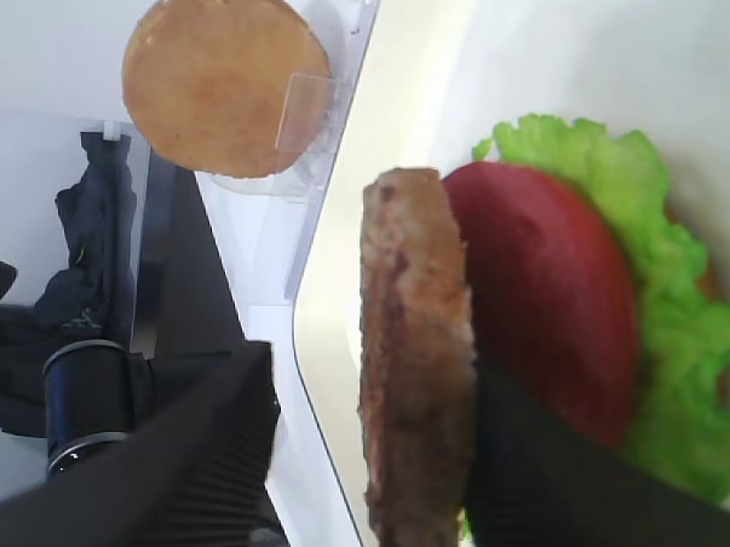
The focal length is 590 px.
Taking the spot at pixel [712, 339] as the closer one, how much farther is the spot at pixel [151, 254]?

781 mm behind.

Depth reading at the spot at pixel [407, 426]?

It's 104 mm away.

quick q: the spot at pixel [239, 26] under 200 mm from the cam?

No

